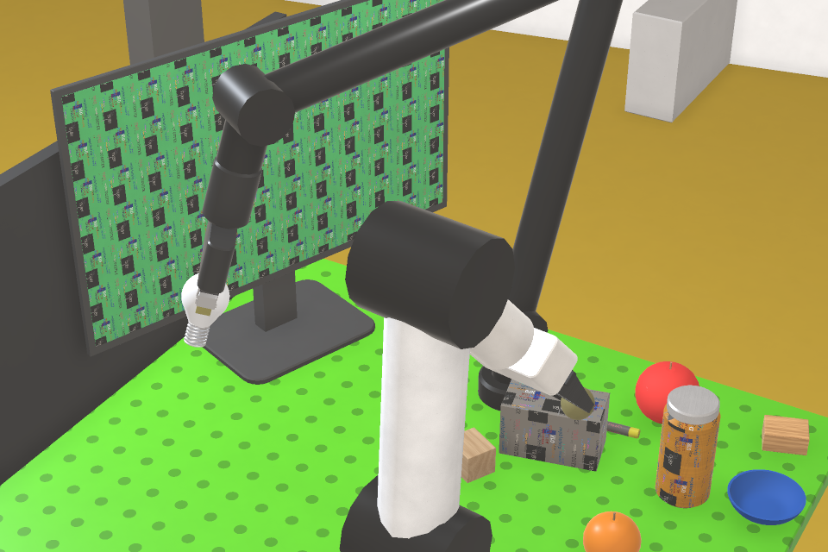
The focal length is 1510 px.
The distance of the bowl at [766, 497] from the monitor at [303, 201] is about 0.72 meters.
The bowl at [766, 497] is at a depth of 1.83 meters.
Of the point at [818, 360] and the block at [477, 456], the one farther from the camera is the point at [818, 360].
The depth of the monitor at [303, 201] is 2.04 meters.
The point at [295, 305] is at a depth of 2.13 meters.
